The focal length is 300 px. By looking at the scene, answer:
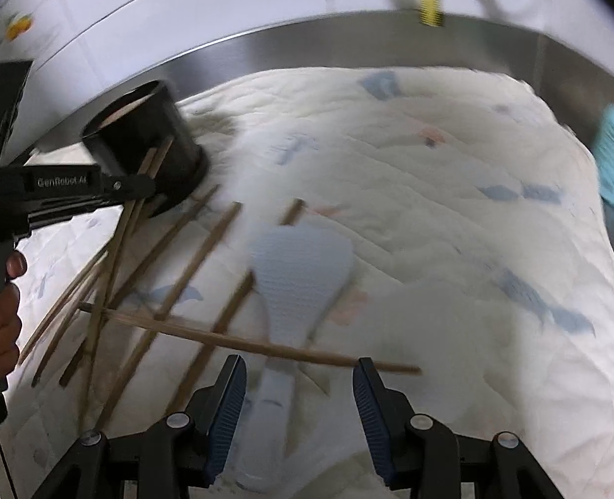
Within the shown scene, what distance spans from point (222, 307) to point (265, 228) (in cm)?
7.1

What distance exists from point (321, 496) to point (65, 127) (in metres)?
0.551

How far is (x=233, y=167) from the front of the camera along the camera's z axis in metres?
0.294

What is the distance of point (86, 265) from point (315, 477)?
29.5 cm

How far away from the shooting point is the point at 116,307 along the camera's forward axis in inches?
8.38

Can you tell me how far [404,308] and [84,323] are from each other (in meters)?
0.262

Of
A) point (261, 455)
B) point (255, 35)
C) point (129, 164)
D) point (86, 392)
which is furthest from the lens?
point (255, 35)

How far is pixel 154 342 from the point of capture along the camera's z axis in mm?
186

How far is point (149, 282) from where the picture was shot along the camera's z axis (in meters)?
0.222

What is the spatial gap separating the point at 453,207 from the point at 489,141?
0.112 meters

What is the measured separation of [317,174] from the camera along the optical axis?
0.259m

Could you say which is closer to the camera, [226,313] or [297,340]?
[297,340]

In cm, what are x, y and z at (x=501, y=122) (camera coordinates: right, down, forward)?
(21.1, -14.5, 25.9)

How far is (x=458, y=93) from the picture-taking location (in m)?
0.299

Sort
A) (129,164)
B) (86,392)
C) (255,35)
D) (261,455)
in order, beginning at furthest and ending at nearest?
(255,35)
(129,164)
(86,392)
(261,455)

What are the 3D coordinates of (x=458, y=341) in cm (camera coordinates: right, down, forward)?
(8.6, 5.0, 14.9)

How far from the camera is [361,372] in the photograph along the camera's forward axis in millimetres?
101

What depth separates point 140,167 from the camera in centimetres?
22.1

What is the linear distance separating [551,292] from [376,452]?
16.8 cm

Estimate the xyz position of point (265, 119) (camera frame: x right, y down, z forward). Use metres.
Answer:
(-0.049, -0.159, 0.342)

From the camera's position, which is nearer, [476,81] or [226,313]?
[226,313]

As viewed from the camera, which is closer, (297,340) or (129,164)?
(297,340)

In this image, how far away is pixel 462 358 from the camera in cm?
14.3
